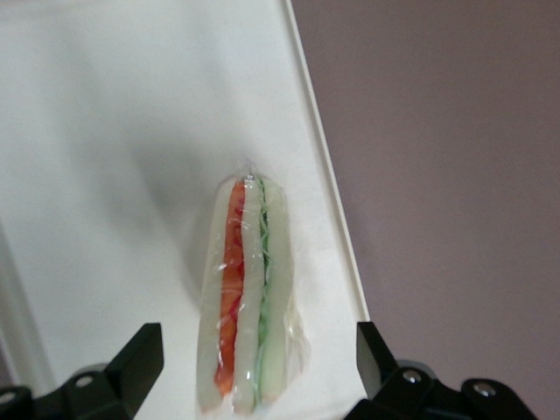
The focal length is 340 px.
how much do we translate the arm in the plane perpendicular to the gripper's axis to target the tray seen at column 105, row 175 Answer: 4.9 inches to the left and 2.6 inches up.
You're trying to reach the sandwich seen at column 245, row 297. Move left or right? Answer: Left.
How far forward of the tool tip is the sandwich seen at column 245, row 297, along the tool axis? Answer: Approximately 1.5 inches.
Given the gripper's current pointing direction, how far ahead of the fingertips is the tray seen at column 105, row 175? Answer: Approximately 4.1 inches.
